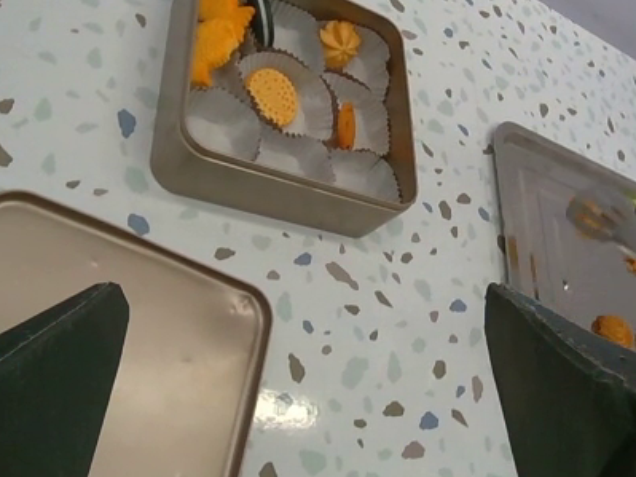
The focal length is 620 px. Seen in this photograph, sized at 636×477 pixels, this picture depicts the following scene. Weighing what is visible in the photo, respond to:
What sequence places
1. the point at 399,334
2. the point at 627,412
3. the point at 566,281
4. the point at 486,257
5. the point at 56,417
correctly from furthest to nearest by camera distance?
the point at 566,281 → the point at 486,257 → the point at 399,334 → the point at 56,417 → the point at 627,412

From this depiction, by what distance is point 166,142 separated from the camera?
38.8 centimetres

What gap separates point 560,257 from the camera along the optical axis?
0.617 metres

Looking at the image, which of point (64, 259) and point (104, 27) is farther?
point (104, 27)

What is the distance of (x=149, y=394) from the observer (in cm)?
36.1

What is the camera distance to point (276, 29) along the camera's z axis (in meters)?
0.496

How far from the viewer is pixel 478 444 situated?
1.557 feet

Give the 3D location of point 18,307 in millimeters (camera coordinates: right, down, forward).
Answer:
(-161, 36, 341)

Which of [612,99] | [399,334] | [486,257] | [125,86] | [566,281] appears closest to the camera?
[125,86]

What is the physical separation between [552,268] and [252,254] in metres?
0.323

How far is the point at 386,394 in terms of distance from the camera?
447mm

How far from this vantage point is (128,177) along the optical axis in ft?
1.319

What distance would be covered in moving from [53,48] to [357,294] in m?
0.271

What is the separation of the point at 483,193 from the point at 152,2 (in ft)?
1.116

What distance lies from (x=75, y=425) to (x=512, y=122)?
0.598 m

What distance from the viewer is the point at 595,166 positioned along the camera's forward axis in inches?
27.60

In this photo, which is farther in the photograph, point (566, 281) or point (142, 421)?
point (566, 281)

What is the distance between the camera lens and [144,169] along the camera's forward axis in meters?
0.410

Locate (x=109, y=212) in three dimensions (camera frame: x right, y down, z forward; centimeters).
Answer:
(-12.9, -1.6, 38.7)

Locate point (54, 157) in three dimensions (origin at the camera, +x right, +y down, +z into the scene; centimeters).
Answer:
(-16.1, -5.0, 38.2)

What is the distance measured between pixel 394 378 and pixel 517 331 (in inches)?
13.49

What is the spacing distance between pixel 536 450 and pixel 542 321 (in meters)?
0.024

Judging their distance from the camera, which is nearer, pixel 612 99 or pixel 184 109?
pixel 184 109
